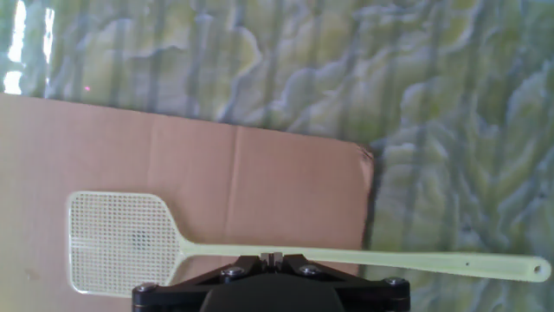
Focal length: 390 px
Estimate the distance between the camera and the spot at pixel [303, 165].
1: 19.7 centimetres
2: 30.3 centimetres
2
From where this photo was taken, how far away is the spot at pixel [232, 236]?
1: 9.7 centimetres
2: 5.4 centimetres
3: 30.9 centimetres
4: 17.3 centimetres
3
In the actual world, the spot at pixel [303, 165] is how far from the spot at pixel [232, 236]?
1: 16.0 centimetres
2: 8.0 centimetres
2
